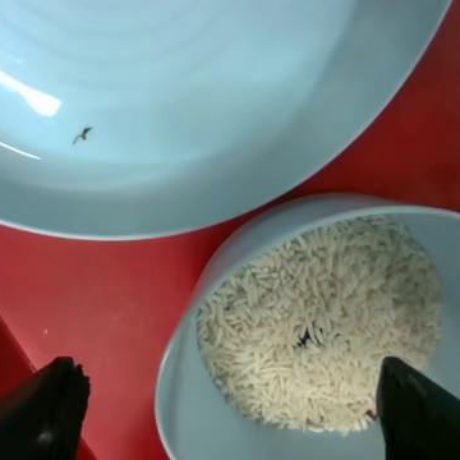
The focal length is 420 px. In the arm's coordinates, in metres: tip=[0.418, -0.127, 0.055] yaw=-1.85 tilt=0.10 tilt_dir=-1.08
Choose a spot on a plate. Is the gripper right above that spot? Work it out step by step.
Plate: at (107, 119)
Going straight down, the gripper lands at: (218, 267)
Offset right in the image ≈ -0.033 m
Offset up in the image ≈ 0.051 m
Image right, in the arm's axes = (cos(yaw), sin(yaw)) = (cos(-1.85), sin(-1.85)) = (-0.276, -0.961)
Image up, in the arm's axes = (-sin(yaw), cos(yaw)) = (0.961, -0.276)
Move = offset right × image right + offset up × image up = -0.033 × (-0.276, -0.961) + 0.051 × (0.961, -0.276) = (0.058, 0.018) m
New position = tip + move = (0.418, -0.127) + (0.058, 0.018) = (0.476, -0.109) m
Length of the move = √(0.058² + 0.018²) = 0.061 m
Lined up (within 0.02 m)? 0.061 ≥ 0.02, so no
